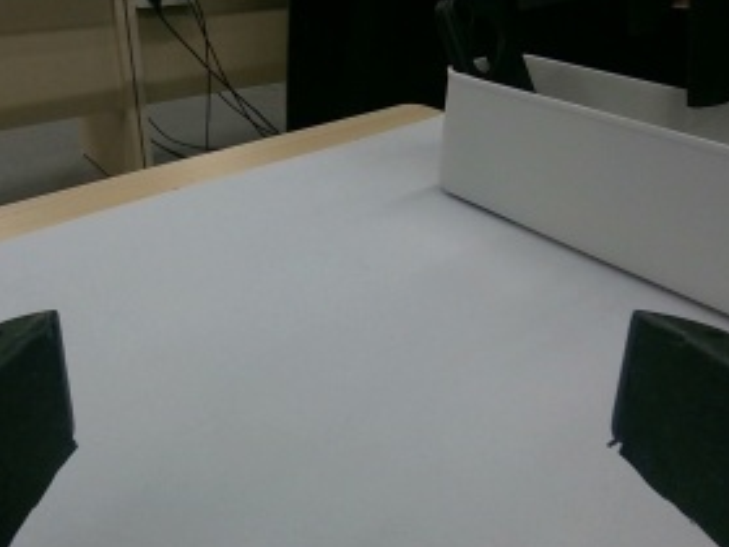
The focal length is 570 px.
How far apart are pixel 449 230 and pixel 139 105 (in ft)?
4.878

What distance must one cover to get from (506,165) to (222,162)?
258 mm

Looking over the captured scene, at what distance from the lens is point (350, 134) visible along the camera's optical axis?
23.76 inches

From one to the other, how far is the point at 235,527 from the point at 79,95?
1609 millimetres

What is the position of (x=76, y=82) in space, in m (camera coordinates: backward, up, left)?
(-1.481, 0.528, 0.791)

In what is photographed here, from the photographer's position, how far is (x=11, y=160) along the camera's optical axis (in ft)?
6.498

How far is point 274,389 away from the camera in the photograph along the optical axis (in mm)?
269

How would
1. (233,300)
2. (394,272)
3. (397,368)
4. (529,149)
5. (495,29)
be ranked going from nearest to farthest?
(397,368), (233,300), (394,272), (529,149), (495,29)

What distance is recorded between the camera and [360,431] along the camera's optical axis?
254mm

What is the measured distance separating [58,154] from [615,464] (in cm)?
229.0

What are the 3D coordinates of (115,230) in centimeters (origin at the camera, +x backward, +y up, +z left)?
(-37.7, 3.0, 17.3)

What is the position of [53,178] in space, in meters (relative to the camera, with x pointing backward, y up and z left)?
(-1.898, 0.340, 1.105)

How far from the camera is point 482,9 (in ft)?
1.395

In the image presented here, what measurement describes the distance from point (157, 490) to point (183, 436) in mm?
28

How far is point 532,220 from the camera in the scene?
0.417 metres

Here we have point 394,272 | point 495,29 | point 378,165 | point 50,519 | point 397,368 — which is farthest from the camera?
point 378,165

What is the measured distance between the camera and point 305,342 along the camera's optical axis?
11.86 inches

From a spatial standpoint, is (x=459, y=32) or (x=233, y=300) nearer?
(x=233, y=300)

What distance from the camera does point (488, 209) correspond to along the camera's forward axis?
1.453 ft

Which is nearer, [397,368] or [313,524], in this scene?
[313,524]

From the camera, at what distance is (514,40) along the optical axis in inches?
17.38
